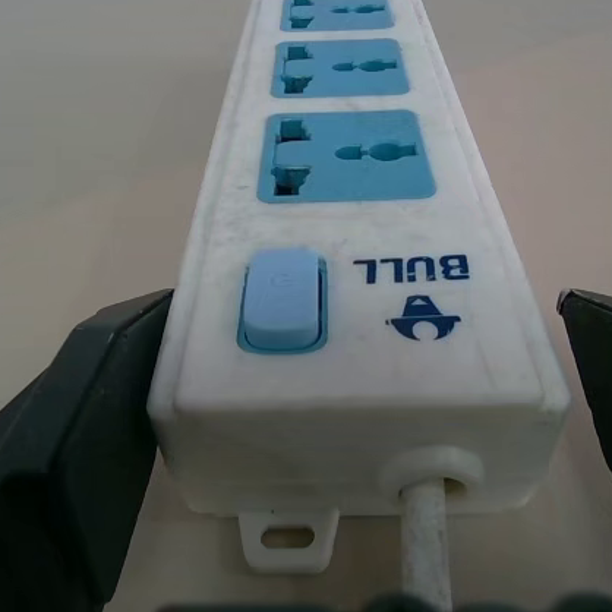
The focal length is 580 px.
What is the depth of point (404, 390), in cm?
7.3
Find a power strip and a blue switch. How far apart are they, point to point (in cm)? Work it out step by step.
Power strip: at (355, 353), depth ≈ 7.7 cm
Blue switch: at (283, 292), depth ≈ 8.2 cm
Offset in the image plane ≈ 1.3 cm
Depth offset = 8.2 - 7.7 = 0.5 cm
Distance = sqrt(offset in the image plane^2 + depth offset^2) = sqrt(1.3^2 + 0.5^2) = 1.4 cm
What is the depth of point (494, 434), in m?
0.074
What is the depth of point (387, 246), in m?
0.091
